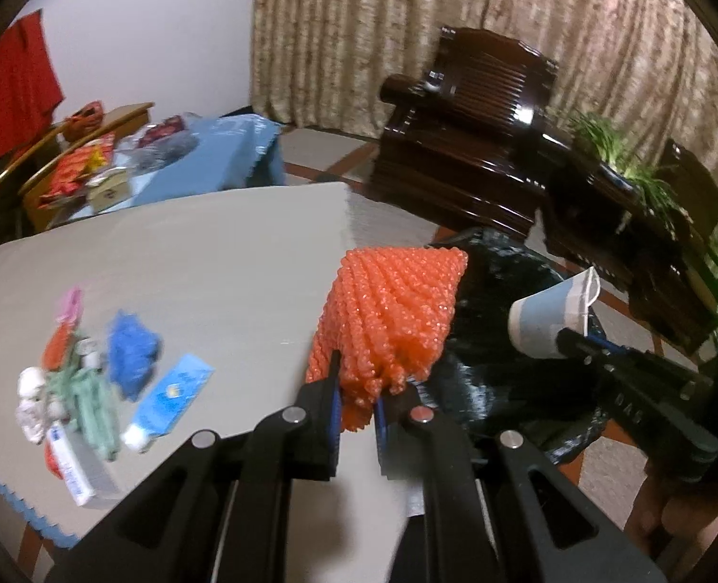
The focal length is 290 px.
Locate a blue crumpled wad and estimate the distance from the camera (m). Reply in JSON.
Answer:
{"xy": [132, 353], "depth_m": 0.242}

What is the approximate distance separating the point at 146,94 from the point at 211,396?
205.0cm

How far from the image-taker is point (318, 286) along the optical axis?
381mm

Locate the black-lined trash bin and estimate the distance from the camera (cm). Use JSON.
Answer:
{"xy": [498, 386], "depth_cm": 44.2}

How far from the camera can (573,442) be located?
0.225 m

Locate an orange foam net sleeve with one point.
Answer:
[388, 329]

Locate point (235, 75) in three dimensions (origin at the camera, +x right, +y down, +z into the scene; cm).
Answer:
(-102.0, -179.3, 177.6)

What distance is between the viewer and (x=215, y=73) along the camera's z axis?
5.209 ft

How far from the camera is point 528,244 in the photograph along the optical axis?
1.330 meters

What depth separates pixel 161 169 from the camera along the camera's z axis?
59.0 cm

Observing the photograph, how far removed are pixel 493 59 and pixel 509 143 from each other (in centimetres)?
53.0

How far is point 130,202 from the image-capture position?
1.608 ft

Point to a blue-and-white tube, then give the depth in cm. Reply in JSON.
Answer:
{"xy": [170, 403], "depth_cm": 25.2}

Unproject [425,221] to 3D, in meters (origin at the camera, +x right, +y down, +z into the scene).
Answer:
(0.315, -0.334, 1.346)

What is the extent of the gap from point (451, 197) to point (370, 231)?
1.288 ft

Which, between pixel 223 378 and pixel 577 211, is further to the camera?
pixel 577 211

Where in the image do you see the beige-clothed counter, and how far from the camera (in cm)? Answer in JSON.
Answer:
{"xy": [203, 262], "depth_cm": 39.0}

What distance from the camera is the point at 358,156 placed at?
1767 millimetres

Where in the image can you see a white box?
(82, 471)

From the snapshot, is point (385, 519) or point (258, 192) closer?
point (385, 519)

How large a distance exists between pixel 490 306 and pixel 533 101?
1.503 m

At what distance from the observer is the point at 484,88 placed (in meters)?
1.261

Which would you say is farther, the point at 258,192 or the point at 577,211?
the point at 577,211
